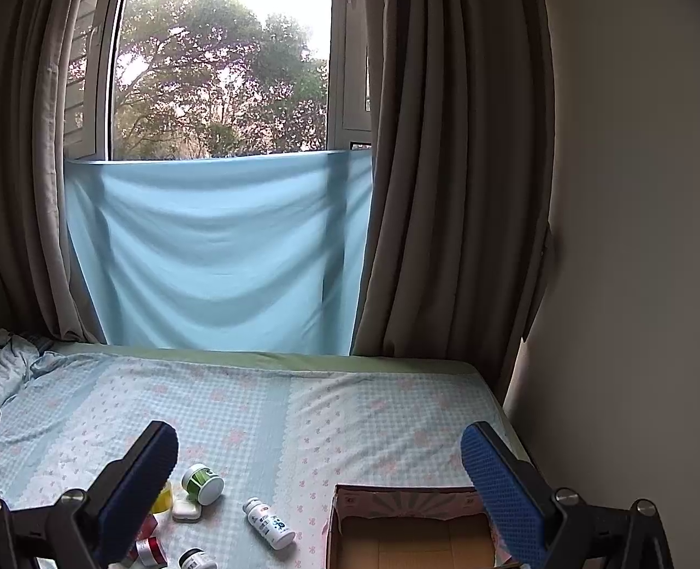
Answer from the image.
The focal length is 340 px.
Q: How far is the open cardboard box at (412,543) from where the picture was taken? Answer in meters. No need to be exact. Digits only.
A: 0.46
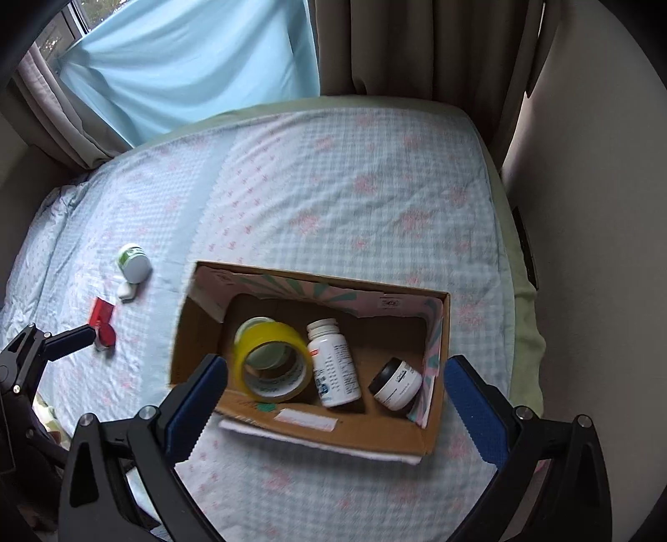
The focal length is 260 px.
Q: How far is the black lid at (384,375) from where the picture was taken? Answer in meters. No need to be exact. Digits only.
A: 0.27
